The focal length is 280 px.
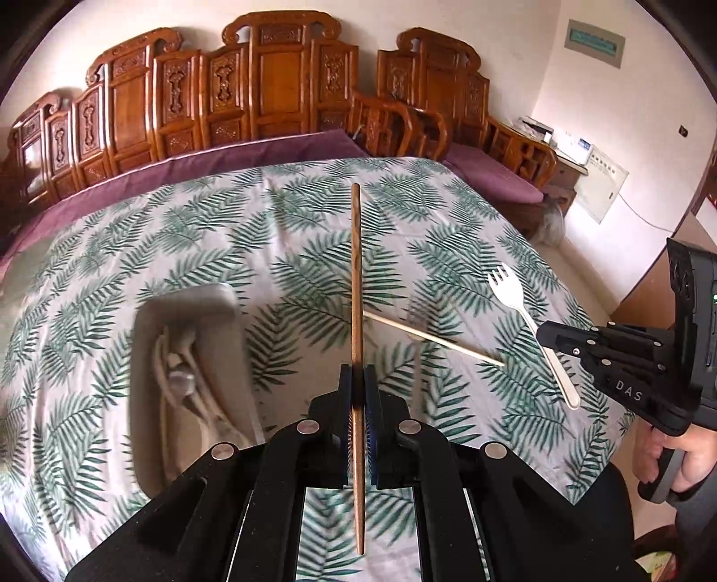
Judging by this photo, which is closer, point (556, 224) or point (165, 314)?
point (165, 314)

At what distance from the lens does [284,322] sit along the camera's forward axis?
30.7cm

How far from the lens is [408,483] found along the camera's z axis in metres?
0.07

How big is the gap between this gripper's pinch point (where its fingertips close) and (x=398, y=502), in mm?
163

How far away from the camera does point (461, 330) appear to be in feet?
1.09

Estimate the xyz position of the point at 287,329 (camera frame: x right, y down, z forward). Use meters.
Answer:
(-0.079, 0.027, 0.302)

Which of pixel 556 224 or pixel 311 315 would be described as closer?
pixel 311 315

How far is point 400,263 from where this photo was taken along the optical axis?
0.39 meters

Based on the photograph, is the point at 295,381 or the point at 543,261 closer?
the point at 295,381

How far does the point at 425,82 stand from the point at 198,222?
51.56 inches

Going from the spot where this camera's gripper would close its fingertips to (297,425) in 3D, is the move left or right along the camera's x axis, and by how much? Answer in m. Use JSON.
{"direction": "left", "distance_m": 0.019}

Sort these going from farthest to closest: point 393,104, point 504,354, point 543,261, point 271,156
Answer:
point 271,156 > point 393,104 > point 543,261 > point 504,354

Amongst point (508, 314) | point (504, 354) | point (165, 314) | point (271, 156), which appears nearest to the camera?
point (165, 314)

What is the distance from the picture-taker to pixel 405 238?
0.43 m

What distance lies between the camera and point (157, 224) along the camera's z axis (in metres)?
0.40

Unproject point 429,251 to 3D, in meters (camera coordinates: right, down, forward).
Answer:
(0.112, -0.084, 0.421)

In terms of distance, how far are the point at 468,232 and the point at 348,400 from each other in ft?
1.54

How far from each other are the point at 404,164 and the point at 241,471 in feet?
2.42

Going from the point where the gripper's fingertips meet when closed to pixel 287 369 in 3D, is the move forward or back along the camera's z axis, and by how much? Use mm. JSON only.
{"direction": "forward", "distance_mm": 141}

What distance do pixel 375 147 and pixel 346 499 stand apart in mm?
1047

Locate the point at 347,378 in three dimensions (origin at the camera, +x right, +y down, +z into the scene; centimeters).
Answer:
(-0.4, 3.0, 11.0)

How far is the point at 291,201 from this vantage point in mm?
468

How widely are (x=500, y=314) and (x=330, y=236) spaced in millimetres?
279

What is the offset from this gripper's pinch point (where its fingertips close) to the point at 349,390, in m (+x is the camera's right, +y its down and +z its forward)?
(-0.003, -0.003, -0.030)

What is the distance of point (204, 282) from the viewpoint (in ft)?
1.07

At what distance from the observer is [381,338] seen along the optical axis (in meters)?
0.31

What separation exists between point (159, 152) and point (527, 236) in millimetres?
1792
